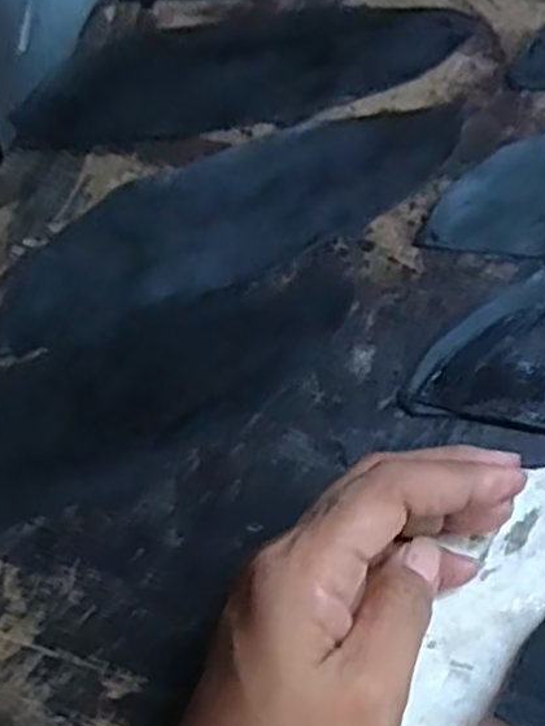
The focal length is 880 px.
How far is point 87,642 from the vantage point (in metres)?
0.314

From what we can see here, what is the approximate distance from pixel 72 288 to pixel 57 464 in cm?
8.2

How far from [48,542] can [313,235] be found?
0.552 ft

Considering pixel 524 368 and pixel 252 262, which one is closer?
pixel 524 368

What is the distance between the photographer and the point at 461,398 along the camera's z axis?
34.0cm

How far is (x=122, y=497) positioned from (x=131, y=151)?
0.172 metres

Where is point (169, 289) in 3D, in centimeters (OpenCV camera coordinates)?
(-4.3, -3.0, 38.7)

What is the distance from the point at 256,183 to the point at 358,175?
46mm

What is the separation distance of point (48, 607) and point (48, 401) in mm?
86

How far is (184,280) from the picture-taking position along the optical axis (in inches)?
15.28

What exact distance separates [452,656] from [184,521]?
115mm

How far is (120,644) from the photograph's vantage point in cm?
31.2

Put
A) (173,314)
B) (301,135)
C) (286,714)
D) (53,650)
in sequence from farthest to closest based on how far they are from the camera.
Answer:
(301,135), (173,314), (53,650), (286,714)

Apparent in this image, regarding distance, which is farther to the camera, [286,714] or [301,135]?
[301,135]

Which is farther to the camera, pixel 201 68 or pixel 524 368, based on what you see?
pixel 201 68

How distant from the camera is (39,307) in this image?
15.42 inches

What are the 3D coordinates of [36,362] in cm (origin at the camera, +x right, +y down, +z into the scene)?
(-9.5, 0.1, 37.7)

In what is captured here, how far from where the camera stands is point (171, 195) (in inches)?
16.25

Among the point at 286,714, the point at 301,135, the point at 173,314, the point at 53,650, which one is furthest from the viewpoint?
the point at 301,135

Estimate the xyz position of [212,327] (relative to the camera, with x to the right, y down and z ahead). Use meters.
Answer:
(-0.024, -0.014, 0.375)

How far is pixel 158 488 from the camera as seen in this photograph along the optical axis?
340 millimetres

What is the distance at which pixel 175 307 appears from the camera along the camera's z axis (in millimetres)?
382

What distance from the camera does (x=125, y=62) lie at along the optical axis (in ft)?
1.505
